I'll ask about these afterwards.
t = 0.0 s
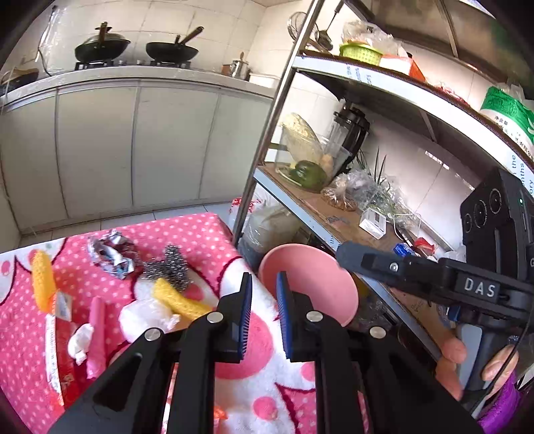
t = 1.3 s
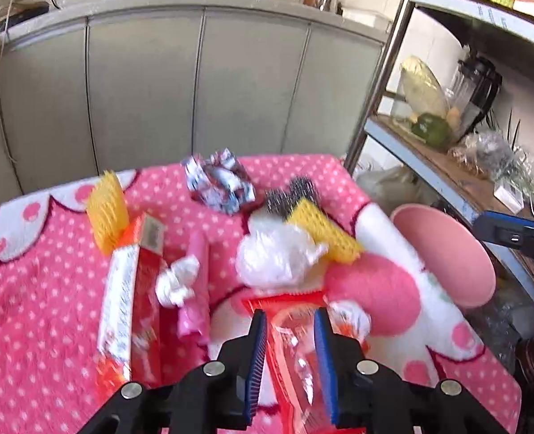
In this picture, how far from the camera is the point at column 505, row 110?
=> About 558mm.
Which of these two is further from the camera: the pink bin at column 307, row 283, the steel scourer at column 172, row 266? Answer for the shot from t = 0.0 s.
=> The pink bin.
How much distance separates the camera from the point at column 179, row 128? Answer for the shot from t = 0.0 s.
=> About 830mm.
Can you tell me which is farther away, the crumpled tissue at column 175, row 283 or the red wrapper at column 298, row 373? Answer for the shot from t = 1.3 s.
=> The crumpled tissue.
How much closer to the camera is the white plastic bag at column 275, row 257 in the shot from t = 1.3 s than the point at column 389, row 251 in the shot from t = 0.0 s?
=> 238mm.
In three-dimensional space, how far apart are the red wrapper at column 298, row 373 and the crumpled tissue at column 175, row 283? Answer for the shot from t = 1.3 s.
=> About 104mm.
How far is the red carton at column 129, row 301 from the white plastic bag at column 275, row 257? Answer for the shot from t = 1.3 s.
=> About 118mm.
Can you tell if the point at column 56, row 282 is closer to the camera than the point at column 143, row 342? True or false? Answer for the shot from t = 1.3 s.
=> False.
